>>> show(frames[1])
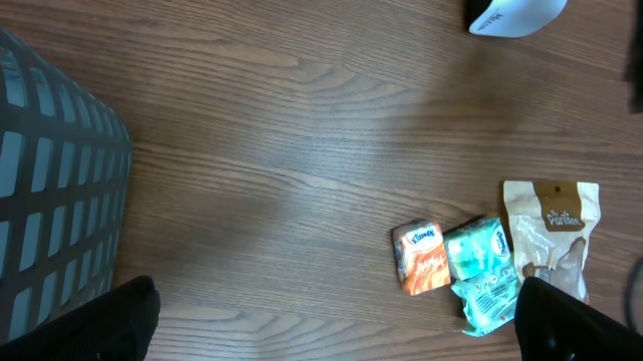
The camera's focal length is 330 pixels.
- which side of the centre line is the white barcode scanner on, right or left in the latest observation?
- right
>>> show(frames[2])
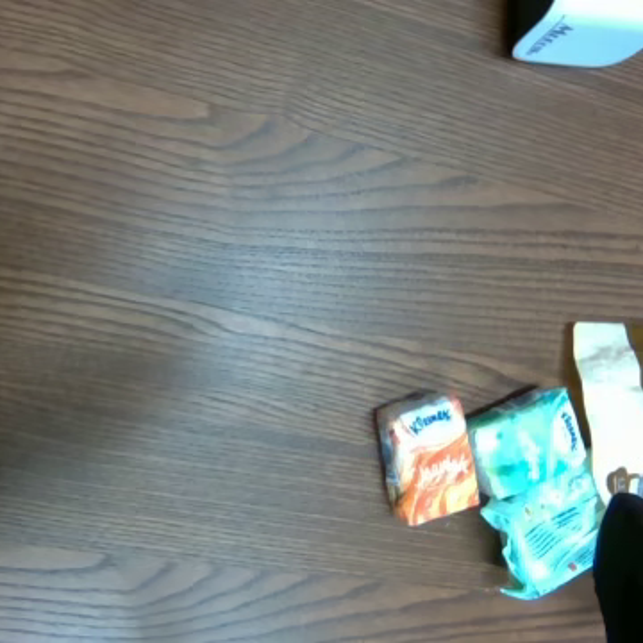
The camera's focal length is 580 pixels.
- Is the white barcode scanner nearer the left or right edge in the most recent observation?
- right
